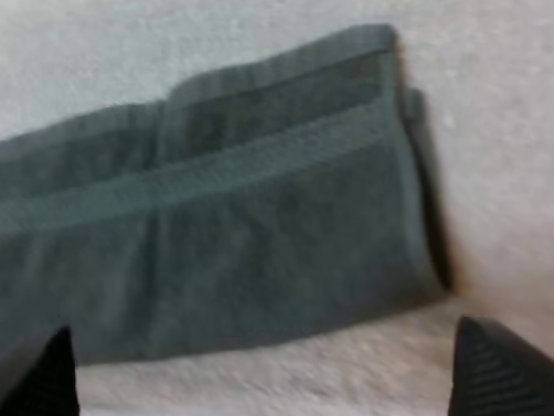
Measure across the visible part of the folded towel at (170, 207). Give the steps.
True size ≈ 15.3 cm
Edges: (142, 104), (210, 351)
Apparent size = √((210 − 142)² + (351 − 104)²) = 256 px
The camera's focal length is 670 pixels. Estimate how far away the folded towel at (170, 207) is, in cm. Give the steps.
Distance = focal length × true size ÷ apparent size = 670 × 15.3 ÷ 256 = 40.0 cm
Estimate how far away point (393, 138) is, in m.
0.34
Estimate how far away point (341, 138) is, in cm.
34.7
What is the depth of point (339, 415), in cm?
31.7
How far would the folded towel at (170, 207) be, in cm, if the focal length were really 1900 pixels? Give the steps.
Distance = focal length × true size ÷ apparent size = 1900 × 15.3 ÷ 256 = 113.6 cm
